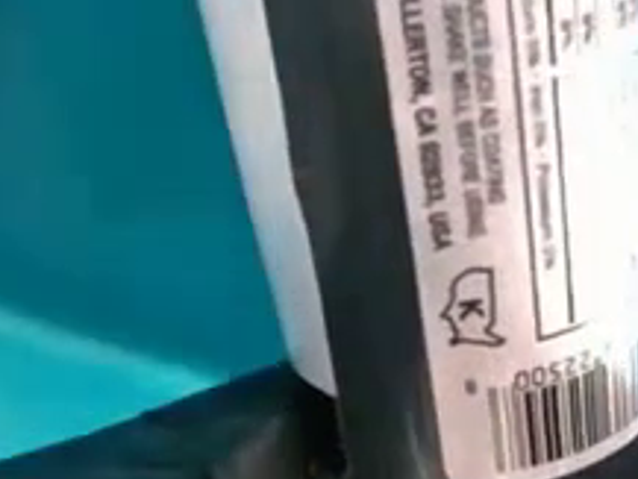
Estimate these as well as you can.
Pixel [136, 330] lies at roughly 0.146 m from the camera.
In camera coordinates, the bottle at [460, 121] has a depth of 0.072 m.
Pixel [63, 318] has a depth from the camera of 0.143 m.
Of pixel [248, 318] and pixel [186, 13], the one nearer the lens is pixel [186, 13].
